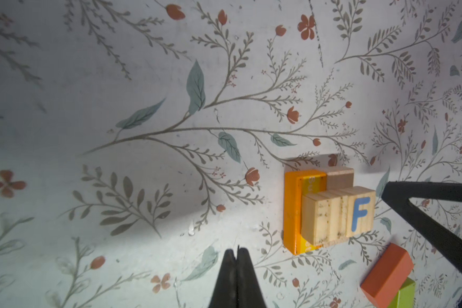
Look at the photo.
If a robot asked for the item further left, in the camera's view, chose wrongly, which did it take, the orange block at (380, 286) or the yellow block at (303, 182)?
the orange block
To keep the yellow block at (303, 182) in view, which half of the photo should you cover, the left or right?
left
